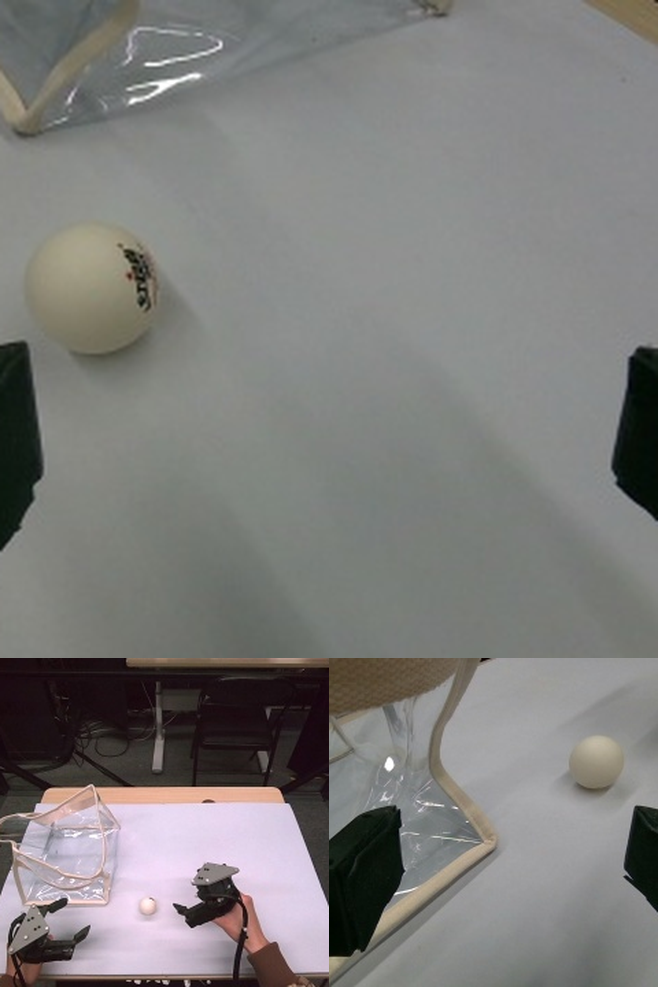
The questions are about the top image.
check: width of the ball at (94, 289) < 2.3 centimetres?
No
